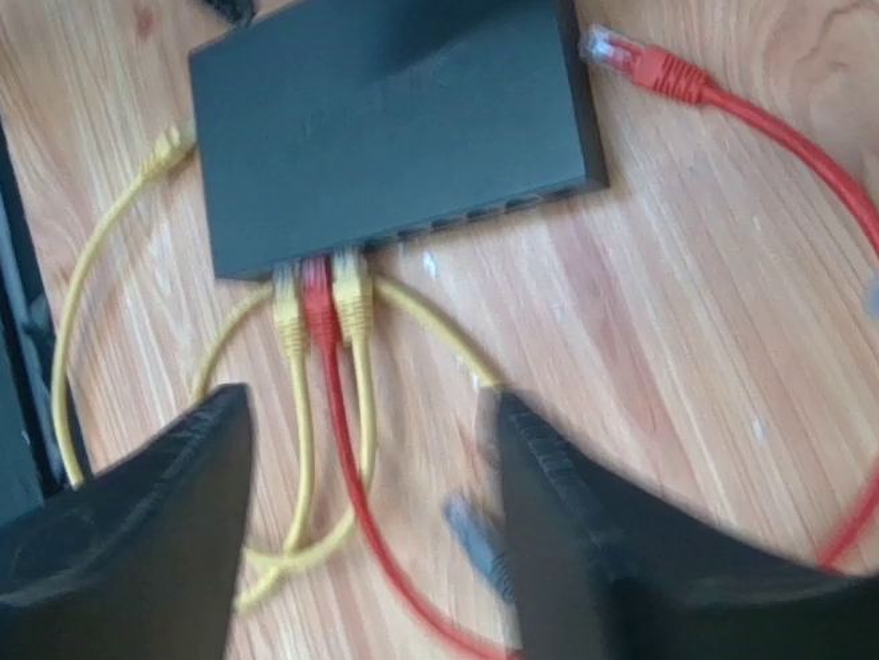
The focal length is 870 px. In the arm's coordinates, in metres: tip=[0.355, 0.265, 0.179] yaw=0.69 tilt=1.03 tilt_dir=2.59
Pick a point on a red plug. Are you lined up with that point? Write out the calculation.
Red plug: pixel (319, 286)
Going straight down, the gripper lands at: (612, 387)
Offset right in the image ≈ -0.110 m
Offset up in the image ≈ 0.039 m
Image right, in the arm's axes = (cos(yaw), sin(yaw)) = (cos(0.69), sin(0.69)) = (0.771, 0.637)
Image up, in the arm's axes = (-sin(yaw), cos(yaw)) = (-0.637, 0.771)
Move = offset right · image right + offset up · image up = -0.110 · (0.771, 0.637) + 0.039 · (-0.637, 0.771) = (-0.110, -0.040) m
Target = tip + move = (0.355, 0.265) + (-0.110, -0.040) = (0.245, 0.225) m
Distance to move = √((-0.110)² + (-0.040)²) = 0.117 m
Lined up (within 0.02 m)? 0.117 ≥ 0.02, so no
